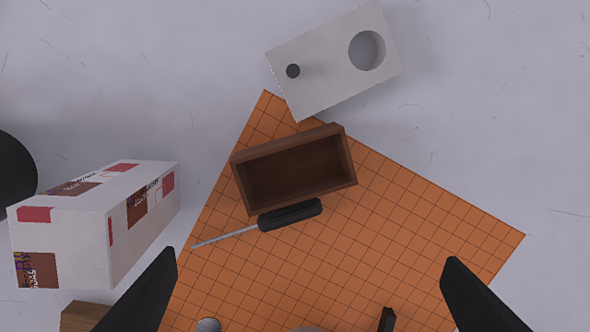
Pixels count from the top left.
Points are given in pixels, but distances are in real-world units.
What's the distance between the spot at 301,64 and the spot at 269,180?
90 mm

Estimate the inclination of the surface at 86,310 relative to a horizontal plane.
90°

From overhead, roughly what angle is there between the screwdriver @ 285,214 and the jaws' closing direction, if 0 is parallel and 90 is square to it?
21°

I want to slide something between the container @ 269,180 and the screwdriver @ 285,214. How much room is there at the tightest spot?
9 mm

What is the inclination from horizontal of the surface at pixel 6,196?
84°

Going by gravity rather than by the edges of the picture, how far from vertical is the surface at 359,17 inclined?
90°

